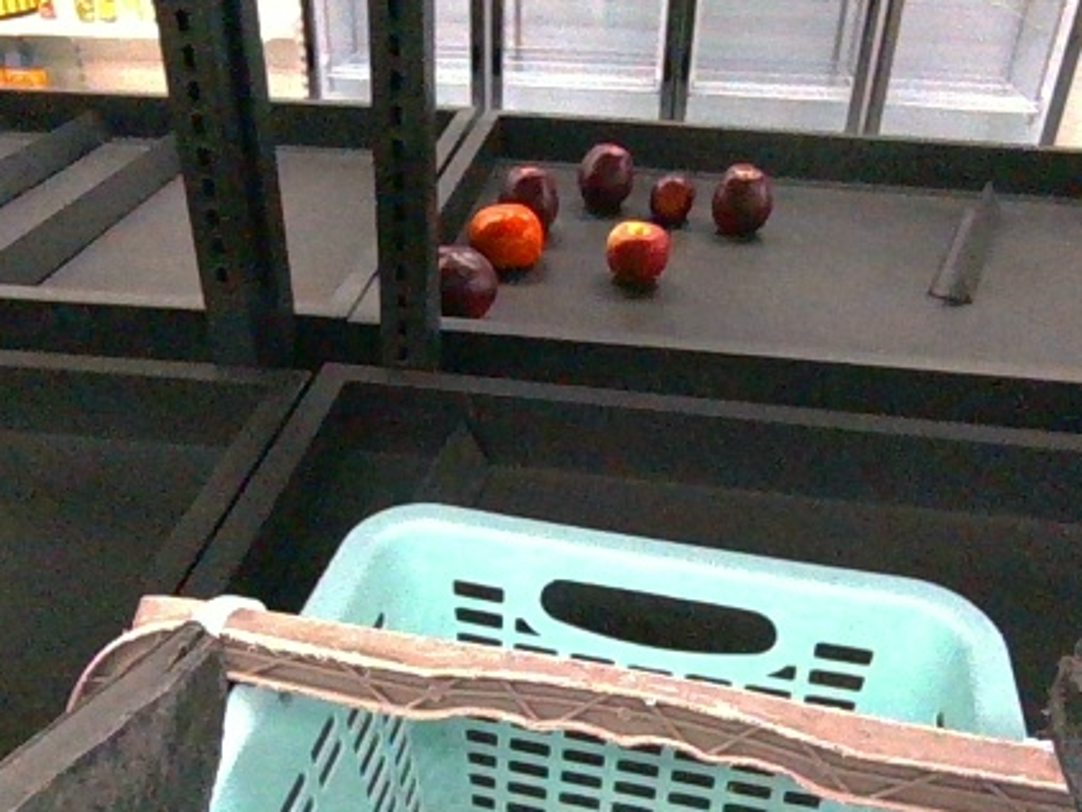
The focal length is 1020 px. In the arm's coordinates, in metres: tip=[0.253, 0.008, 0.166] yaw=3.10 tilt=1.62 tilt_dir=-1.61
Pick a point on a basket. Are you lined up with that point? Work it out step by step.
Basket: at (394, 565)
Spot straight below the gripper: below the picture
Error right in the picture ≈ -0.068 m
Error up in the picture ≈ 0.299 m
Picture right, in the arm's axes = (cos(yaw), sin(yaw)) = (cos(3.10), sin(3.10)) = (-0.999, 0.042)
Picture up, in the arm's axes = (-sin(yaw), cos(yaw)) = (-0.042, -0.999)
Move = error right × picture right + error up × picture up = -0.068 × (-0.999, 0.042) + 0.299 × (-0.042, -0.999) = (0.055, -0.302) m
Goal = tip + move = (0.253, 0.008) + (0.055, -0.302) = (0.308, -0.294) m
Length of the move = √(0.055² + (-0.302)²) = 0.307 m
Lined up (within 0.02 m)? 0.307 ≥ 0.02, so no
